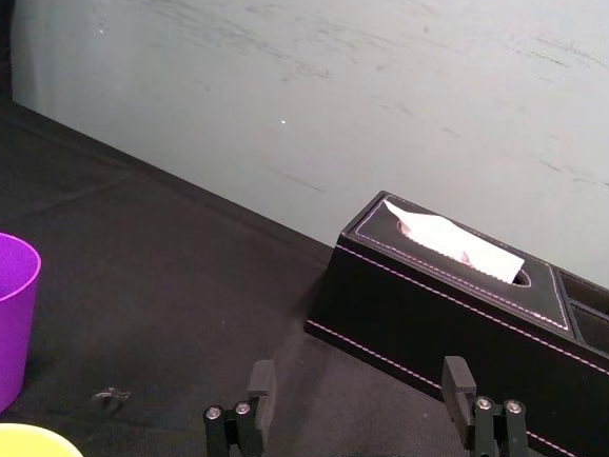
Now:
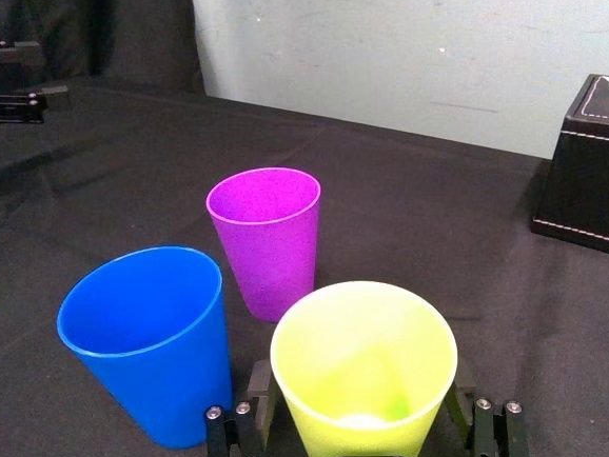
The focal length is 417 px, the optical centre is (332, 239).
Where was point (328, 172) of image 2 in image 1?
[116, 226]
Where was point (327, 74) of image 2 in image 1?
[167, 110]
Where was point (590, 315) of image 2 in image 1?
[328, 432]
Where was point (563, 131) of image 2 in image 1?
[337, 245]
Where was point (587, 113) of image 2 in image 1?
[360, 233]
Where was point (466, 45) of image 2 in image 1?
[304, 124]
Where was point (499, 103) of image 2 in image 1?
[326, 184]
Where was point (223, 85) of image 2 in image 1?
[41, 86]
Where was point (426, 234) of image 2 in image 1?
[196, 320]
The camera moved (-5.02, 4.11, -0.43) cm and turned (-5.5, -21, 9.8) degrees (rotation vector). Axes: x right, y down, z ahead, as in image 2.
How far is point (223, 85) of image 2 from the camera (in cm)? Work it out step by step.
Match in image 1: (41, 86)
Lens distortion: small
Corrected for the turn = (41, 86) rotated by (5.5, 21, -9.8) degrees = (202, 102)
Shift in x = 202 − 223 = -21 px
Pixels from centre = 202 − 332 = -130 px
Depth = (focal length × move right − pixels from centre × move ahead) / shift = (417 × (-5.02) − (-130) × (-0.43)) / (-21) = (-2093.34 − 55.9) / (-21) = -2149.24 / (-21) = 102.3 cm
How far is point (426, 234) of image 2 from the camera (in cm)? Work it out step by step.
Match in image 1: (196, 320)
Lens distortion: small
Corrected for the turn = (196, 320) rotated by (5.5, 21, -9.8) degrees = (365, 284)
Shift in x = 365 − 426 = -61 px
Pixels from centre = 365 − 332 = 33 px
Depth = (focal length × move right − pixels from centre × move ahead) / shift = (417 × (-5.02) − 33 × (-0.43)) / (-61) = (-2093.34 − (-14.19)) / (-61) = -2079.15 / (-61) = 34.1 cm
